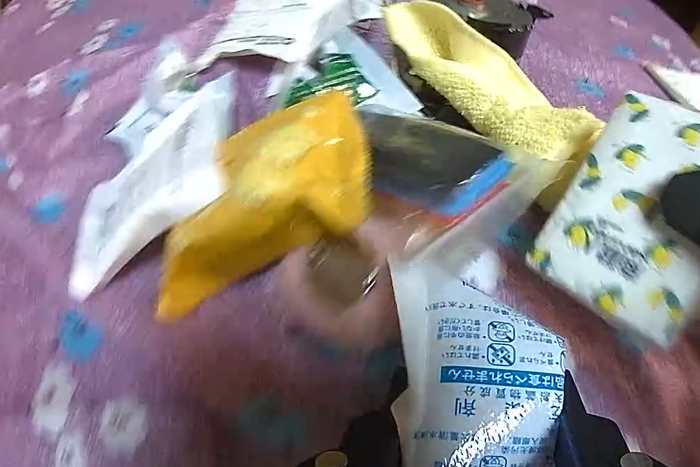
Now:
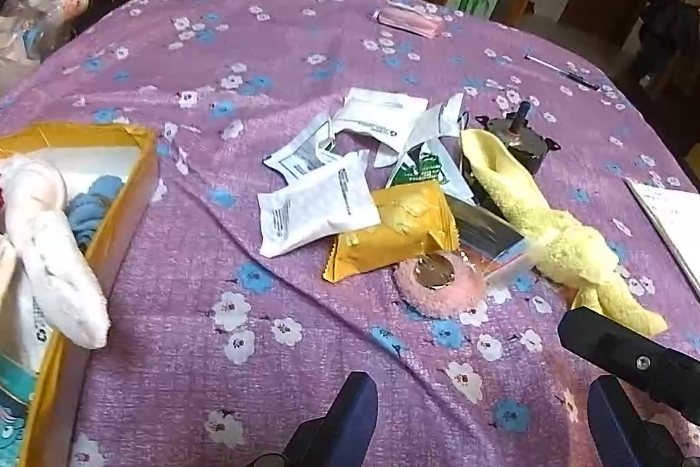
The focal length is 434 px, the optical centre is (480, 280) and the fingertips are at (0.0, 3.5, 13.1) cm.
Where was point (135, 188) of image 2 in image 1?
out of view
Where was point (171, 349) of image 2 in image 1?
out of view
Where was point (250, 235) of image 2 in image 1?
[76, 258]
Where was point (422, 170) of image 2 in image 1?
[325, 81]
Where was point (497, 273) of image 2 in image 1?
[453, 236]
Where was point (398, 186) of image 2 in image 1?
[273, 117]
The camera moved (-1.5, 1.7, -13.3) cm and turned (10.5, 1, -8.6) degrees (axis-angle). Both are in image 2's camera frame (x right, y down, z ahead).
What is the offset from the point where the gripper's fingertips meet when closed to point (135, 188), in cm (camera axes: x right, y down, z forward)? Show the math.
Same point in image 1: out of view, so can't triangulate
Depth by eye ≈ 19.6 cm
Right of the camera ≈ -20.9 cm
Down from the camera ≈ -5.5 cm
From the fingertips = (right, down, depth) - fingertips = (-20.9, -5.5, 19.6) - (0.0, 3.5, 13.1) = (-20.9, -9.0, 6.5) cm
Would closing now pinch that exact spot? no
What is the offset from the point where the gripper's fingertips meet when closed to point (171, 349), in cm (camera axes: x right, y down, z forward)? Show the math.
Same point in image 1: out of view, so can't triangulate
Depth by eye ≈ 18.3 cm
Right of the camera ≈ -16.2 cm
Down from the camera ≈ 3.6 cm
From the fingertips = (right, down, depth) - fingertips = (-16.2, 3.6, 18.3) - (0.0, 3.5, 13.1) = (-16.2, 0.1, 5.2) cm
Would closing now pinch that exact spot? no
